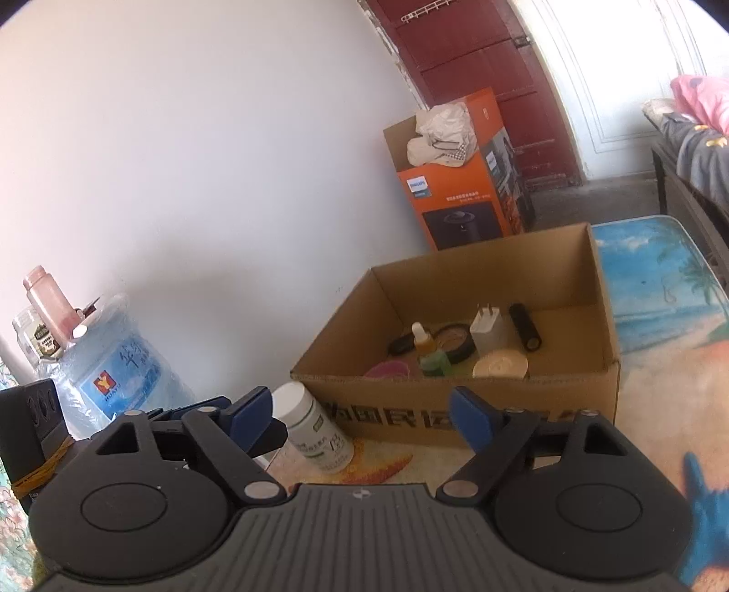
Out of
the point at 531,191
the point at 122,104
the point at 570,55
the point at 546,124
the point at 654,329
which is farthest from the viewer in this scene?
the point at 531,191

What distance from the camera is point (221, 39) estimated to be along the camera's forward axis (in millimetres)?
849

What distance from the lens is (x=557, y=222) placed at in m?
1.423

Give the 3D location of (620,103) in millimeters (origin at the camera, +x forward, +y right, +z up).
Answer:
(1152, 1366, 1104)

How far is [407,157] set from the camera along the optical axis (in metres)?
1.381

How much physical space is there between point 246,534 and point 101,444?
0.161 ft

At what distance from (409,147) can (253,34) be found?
32.41 inches

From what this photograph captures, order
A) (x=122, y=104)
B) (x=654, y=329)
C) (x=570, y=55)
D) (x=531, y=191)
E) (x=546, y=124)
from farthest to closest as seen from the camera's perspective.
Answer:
(x=531, y=191) > (x=546, y=124) > (x=570, y=55) > (x=122, y=104) > (x=654, y=329)

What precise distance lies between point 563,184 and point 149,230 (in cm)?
204.7

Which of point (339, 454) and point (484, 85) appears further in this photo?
point (484, 85)

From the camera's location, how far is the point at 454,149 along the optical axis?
1.186 meters

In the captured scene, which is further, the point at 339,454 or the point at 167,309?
the point at 167,309

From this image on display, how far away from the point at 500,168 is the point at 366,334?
116.4 centimetres

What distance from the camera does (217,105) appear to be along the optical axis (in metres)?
0.878

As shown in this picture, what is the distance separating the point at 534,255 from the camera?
35.5 centimetres

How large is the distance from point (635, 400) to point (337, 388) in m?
0.288

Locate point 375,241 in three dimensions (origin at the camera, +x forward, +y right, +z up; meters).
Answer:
(1.406, 0.053, 0.292)

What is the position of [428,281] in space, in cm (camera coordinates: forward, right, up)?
(45.1, 8.7, 3.9)

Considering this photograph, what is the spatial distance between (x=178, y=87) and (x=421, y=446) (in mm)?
1134

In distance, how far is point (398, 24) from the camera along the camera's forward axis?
147.9 centimetres

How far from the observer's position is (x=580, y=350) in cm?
31.4

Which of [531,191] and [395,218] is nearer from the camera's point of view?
[395,218]

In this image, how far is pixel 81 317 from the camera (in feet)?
1.599
